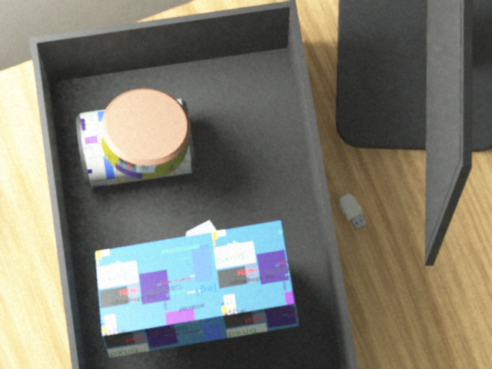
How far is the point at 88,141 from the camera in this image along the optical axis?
6.147ft

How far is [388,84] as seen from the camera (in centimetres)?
195.9

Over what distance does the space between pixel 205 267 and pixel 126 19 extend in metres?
0.75

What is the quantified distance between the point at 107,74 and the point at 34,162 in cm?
11.8

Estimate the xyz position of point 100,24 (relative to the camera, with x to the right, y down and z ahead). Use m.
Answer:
(-0.185, -0.203, 2.450)

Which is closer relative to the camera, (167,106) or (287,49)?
(167,106)

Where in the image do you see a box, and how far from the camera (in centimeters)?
(195,289), 177.3 centimeters

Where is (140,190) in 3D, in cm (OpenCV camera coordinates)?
(-10.6, 0.6, 193.7)

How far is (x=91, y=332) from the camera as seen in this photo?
74.69 inches

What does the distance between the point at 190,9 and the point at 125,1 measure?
0.43m

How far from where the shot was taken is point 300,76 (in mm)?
1868

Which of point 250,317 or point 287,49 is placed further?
point 287,49

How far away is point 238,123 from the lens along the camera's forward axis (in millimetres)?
1956

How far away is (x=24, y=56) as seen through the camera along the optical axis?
245.3 centimetres

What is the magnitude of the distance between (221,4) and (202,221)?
9.22 inches

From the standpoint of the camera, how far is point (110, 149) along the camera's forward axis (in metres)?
1.82

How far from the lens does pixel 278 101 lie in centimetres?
196.2
